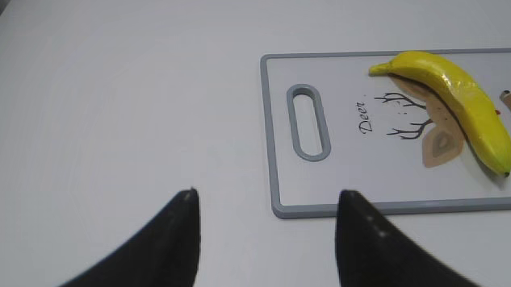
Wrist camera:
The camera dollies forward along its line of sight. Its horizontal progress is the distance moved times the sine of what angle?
37 degrees.

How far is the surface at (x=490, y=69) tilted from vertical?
89 degrees.

